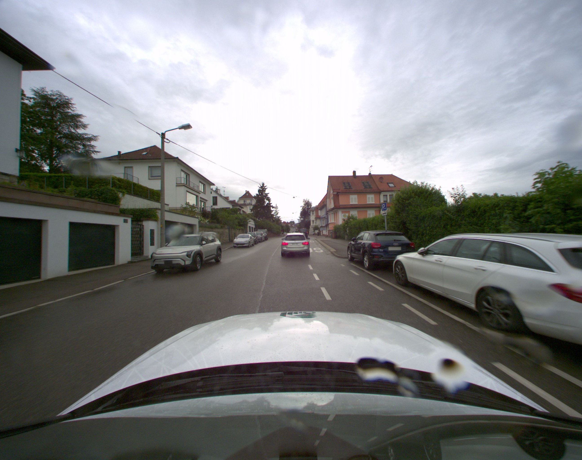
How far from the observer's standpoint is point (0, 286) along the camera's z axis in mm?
6504

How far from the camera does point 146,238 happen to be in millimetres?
13337

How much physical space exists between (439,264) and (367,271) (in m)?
4.12

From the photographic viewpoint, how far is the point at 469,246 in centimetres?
387

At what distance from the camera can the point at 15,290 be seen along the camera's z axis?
6.31 metres

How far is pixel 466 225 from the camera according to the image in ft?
27.7

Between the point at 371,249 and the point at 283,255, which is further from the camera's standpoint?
the point at 283,255

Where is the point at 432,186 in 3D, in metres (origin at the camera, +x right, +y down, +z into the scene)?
(7.66, -2.32, 12.14)

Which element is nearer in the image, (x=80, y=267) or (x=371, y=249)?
(x=371, y=249)

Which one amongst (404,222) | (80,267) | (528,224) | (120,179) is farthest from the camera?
(120,179)

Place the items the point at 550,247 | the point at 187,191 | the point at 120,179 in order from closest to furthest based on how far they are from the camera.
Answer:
the point at 550,247 → the point at 120,179 → the point at 187,191

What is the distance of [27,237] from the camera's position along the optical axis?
7355mm

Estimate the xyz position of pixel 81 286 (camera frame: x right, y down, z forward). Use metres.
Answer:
(-6.80, 1.80, 6.93)

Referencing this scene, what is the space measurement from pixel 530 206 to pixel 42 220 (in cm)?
1557

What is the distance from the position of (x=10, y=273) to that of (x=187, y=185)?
24017mm

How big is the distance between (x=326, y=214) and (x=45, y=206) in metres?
52.3

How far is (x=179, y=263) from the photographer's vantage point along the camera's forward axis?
8765mm

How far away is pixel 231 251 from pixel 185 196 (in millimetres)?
14988

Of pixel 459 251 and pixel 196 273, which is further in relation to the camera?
pixel 196 273

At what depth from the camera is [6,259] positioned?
6795 mm

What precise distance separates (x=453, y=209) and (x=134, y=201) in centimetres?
1986

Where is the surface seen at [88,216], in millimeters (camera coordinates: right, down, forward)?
(-8891, -498, 9366)

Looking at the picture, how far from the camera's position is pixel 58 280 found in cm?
748
